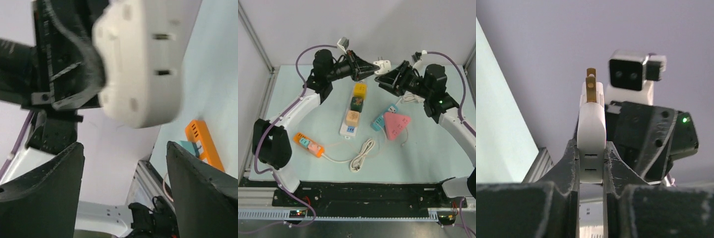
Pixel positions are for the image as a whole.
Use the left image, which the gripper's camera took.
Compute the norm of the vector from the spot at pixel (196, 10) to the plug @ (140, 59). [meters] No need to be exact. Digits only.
0.82
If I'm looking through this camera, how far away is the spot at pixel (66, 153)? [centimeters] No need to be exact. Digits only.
12
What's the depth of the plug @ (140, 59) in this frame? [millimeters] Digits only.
91
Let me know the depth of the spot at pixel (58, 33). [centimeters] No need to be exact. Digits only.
19
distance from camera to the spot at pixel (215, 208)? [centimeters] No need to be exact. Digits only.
7
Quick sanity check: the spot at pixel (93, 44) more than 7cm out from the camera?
yes
